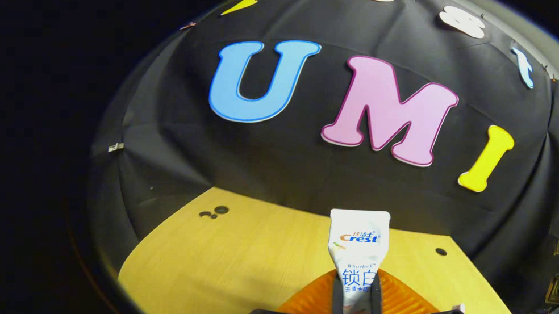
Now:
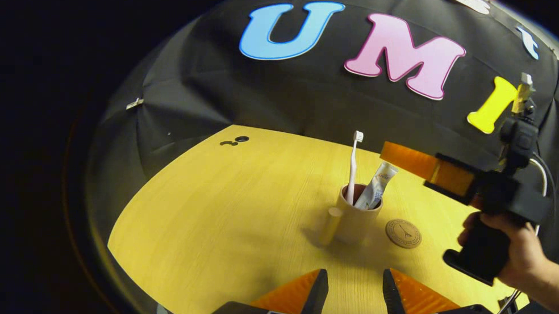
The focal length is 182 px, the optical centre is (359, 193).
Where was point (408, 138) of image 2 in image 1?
[395, 208]
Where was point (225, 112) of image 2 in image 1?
[203, 173]
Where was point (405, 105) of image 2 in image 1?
[391, 176]
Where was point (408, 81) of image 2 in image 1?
[394, 148]
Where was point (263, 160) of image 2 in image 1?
[242, 241]
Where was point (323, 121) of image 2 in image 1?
[303, 193]
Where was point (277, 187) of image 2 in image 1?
[257, 278]
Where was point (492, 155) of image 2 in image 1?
[486, 210]
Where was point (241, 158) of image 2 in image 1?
[221, 236]
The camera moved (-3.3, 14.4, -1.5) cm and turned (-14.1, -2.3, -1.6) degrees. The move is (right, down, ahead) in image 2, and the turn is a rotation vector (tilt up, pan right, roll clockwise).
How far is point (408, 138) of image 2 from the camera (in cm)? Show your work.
Same point in image 1: (395, 208)
Lens distortion: too large to triangulate
Depth by eye: about 63.8 cm
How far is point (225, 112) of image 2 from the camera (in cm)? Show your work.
Same point in image 1: (203, 173)
Lens distortion: too large to triangulate
Depth by eye: about 52.1 cm
